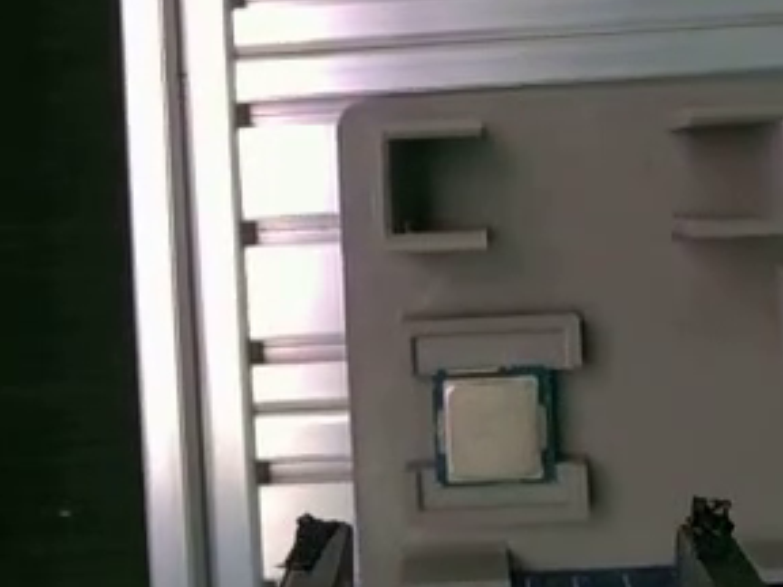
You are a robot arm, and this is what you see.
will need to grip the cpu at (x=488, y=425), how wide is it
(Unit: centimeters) approximately 3.8 centimetres
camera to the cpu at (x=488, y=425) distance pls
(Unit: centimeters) approximately 33.7 centimetres
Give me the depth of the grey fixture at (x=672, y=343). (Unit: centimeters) approximately 35.1 centimetres
